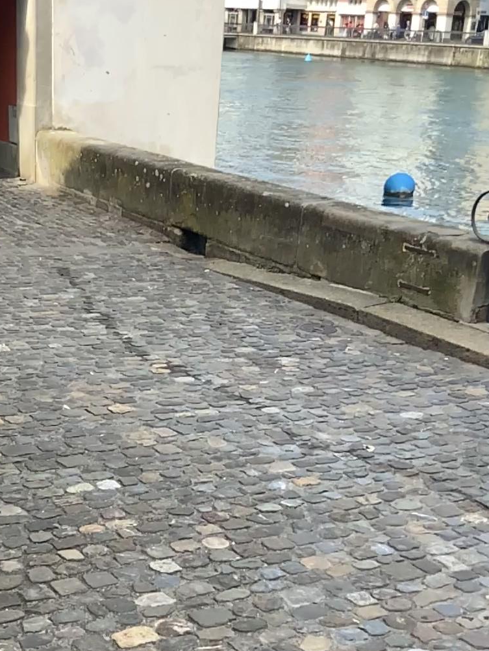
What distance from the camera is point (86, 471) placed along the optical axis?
3.85m

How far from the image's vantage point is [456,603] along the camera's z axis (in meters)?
3.15

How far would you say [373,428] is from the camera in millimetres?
4698

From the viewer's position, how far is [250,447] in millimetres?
4289

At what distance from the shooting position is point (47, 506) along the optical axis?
3.51 metres

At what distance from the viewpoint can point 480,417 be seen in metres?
4.99

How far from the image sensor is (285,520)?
11.9 feet

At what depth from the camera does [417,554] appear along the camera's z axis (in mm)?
3465
